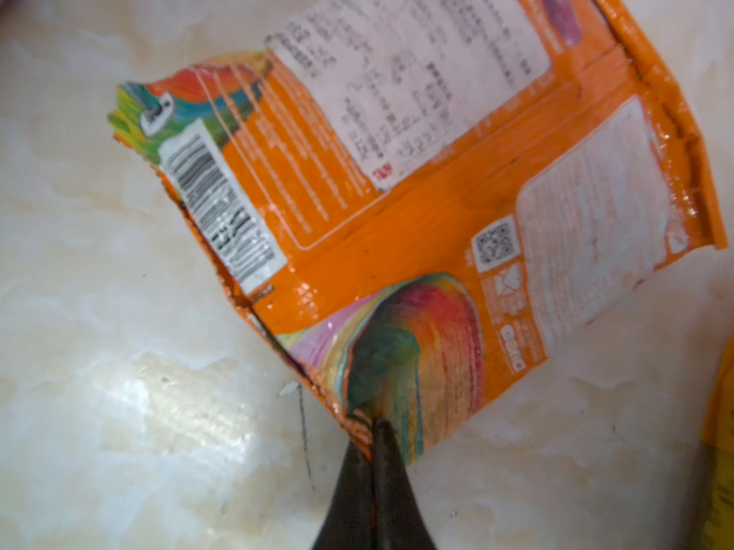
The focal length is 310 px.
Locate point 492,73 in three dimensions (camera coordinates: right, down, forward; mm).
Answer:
(32, -48, 76)

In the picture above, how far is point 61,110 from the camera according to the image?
9.9 centimetres

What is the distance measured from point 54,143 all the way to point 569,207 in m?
0.160

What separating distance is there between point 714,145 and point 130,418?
23.9 centimetres

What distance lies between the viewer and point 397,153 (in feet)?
0.240

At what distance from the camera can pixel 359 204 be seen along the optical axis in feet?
0.240

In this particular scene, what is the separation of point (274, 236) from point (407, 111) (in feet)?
0.139

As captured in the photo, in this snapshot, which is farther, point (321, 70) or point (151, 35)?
point (151, 35)

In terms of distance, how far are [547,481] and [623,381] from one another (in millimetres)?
46

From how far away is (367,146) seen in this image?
0.072m

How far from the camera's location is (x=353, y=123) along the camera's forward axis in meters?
0.071

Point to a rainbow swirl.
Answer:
[430, 344]

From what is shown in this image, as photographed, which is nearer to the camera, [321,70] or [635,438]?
[321,70]

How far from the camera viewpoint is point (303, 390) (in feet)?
0.350

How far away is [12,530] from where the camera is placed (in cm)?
9.9

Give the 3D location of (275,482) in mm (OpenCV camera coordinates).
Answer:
(-30, 64, 106)

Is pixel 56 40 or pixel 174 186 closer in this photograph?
pixel 174 186

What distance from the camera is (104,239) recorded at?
0.329 feet
